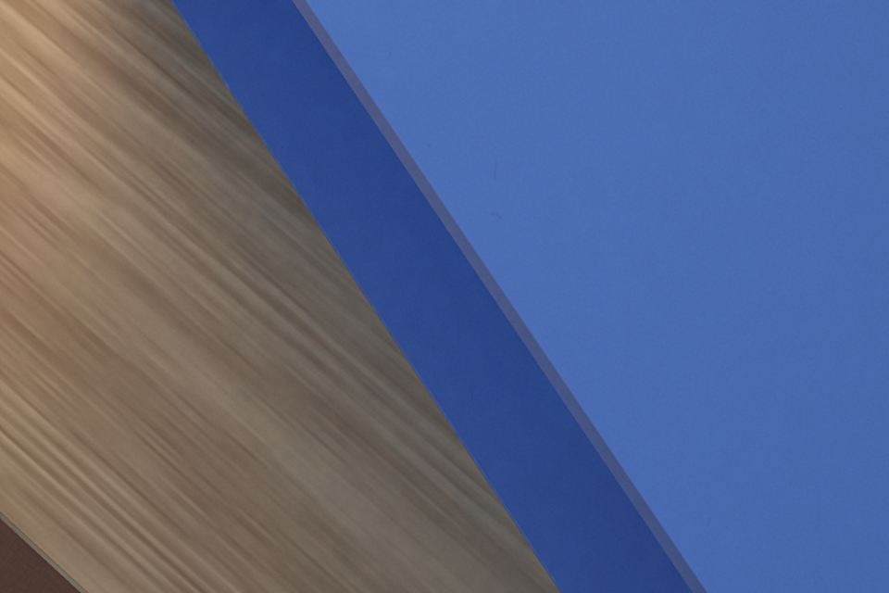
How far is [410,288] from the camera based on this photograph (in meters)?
0.550

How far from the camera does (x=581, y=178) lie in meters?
0.282

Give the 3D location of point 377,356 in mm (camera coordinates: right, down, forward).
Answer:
(-23, 21, 560)

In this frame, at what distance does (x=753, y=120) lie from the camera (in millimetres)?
284

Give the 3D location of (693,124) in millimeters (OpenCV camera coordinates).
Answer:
(43, -30, 284)

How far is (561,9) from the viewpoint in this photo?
0.289 m

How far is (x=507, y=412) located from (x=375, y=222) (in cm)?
7.9

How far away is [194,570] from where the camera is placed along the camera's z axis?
1.788 ft

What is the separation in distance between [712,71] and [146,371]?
31.8 centimetres

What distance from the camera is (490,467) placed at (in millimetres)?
538

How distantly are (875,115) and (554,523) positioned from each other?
274mm

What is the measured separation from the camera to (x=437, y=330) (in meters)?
0.547

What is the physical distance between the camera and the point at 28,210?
1.872ft

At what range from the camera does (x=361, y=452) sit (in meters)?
0.553

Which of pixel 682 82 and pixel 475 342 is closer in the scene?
pixel 682 82

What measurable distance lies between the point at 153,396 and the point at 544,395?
0.439 feet

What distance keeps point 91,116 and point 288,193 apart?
7.6 centimetres

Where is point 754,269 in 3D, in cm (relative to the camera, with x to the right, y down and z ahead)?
(5.3, -0.5, 27.9)

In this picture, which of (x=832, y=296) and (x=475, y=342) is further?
(x=475, y=342)

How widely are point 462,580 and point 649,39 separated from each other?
0.965ft

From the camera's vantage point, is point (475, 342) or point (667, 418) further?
point (475, 342)
